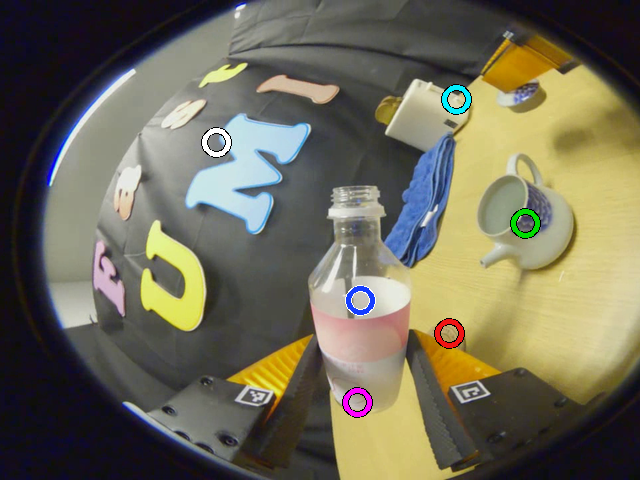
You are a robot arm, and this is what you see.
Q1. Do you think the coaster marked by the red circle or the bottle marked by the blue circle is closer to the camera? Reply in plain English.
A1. Looks like the bottle.

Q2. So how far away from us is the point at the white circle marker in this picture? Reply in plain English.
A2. About 55.4 centimetres from the camera.

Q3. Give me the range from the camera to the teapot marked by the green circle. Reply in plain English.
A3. About 9.6 centimetres from the camera.

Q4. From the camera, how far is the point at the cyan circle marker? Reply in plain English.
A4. Maybe 31.0 centimetres.

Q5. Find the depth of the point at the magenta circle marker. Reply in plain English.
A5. Roughly 10.3 centimetres from the viewpoint.

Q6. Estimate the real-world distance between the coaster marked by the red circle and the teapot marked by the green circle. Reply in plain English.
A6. It comes to 18.0 centimetres.

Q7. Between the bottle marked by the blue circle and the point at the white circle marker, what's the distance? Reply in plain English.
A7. Just about 69.6 centimetres.

